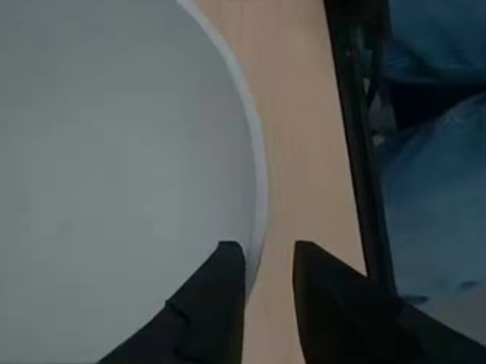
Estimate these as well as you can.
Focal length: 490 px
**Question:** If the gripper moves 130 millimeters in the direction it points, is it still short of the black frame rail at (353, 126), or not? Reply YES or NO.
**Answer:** YES

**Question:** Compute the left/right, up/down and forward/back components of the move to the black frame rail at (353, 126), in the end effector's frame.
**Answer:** 0.073 meters to the right, 0.026 meters down and 0.223 meters forward

